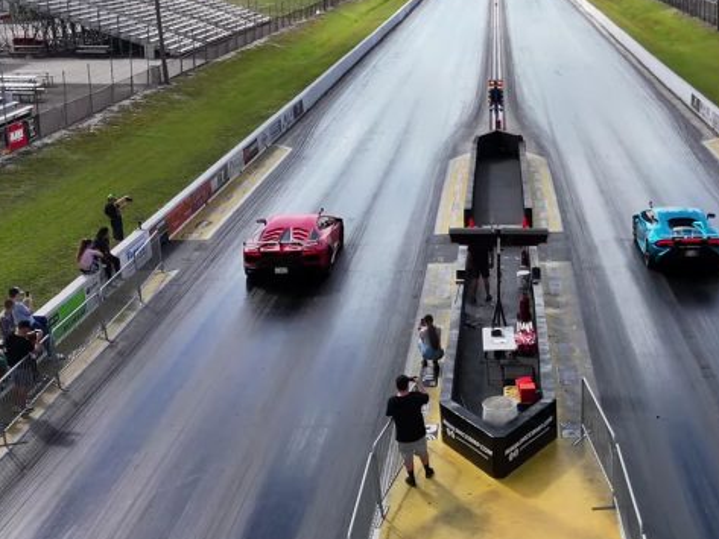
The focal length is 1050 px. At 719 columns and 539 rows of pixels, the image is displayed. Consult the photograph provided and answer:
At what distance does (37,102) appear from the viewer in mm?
51487

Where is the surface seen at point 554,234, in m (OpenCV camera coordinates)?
(5.21, -0.94, 27.84)

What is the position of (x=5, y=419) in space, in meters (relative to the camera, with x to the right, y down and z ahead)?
(-5.89, 2.54, 18.89)

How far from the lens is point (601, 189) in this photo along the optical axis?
32.3 m

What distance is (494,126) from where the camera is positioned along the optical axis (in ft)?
131

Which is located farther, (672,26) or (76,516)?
(672,26)

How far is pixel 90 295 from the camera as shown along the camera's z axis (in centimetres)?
2355

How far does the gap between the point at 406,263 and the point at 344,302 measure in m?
3.02

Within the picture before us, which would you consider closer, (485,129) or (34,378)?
(34,378)

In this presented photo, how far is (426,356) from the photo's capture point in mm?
18727

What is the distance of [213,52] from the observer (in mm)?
66603

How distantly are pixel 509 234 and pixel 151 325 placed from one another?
1002 centimetres

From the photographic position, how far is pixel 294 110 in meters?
45.9

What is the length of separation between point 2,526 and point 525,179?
21.5m

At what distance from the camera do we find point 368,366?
20.0 meters

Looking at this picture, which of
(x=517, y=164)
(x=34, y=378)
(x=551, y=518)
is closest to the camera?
(x=551, y=518)

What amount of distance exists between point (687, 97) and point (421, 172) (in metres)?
16.8

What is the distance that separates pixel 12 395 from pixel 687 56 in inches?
1993

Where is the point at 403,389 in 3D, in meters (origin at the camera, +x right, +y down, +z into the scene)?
(0.61, 1.63, 14.34)

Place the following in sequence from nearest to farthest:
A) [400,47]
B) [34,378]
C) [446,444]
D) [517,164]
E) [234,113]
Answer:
[446,444] → [34,378] → [517,164] → [234,113] → [400,47]

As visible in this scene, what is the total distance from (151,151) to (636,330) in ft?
81.6

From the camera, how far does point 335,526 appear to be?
1459 centimetres

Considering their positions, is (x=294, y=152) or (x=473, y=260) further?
(x=294, y=152)
